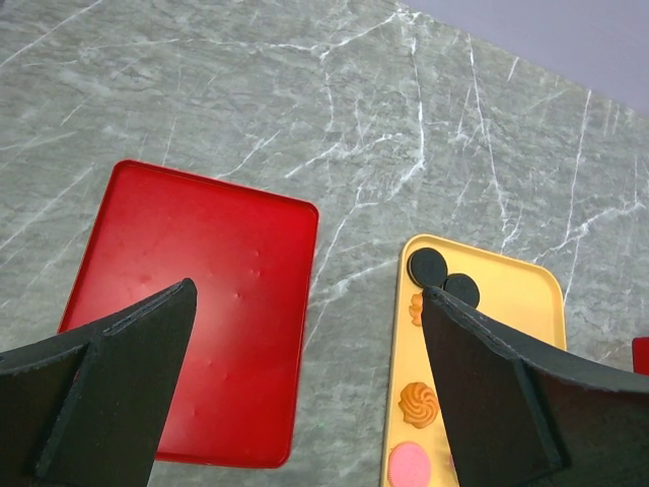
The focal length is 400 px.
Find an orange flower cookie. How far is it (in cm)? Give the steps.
Position in the image: (420, 405)
Endpoints: (411, 382), (426, 425)
Span in the image = √((426 - 411)² + (425 - 382)²) = 46 px
Real span ≈ 4.2 cm
Depth = focal length · real span / span in the image = 400 · 4.2 / 46 = 36.5 cm
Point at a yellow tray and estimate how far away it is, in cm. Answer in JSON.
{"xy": [521, 296], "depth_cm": 47.3}
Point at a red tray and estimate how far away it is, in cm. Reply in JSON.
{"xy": [169, 225], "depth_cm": 37.0}
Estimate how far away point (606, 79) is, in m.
0.644
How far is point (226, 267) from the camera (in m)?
0.376
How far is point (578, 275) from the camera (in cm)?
51.8
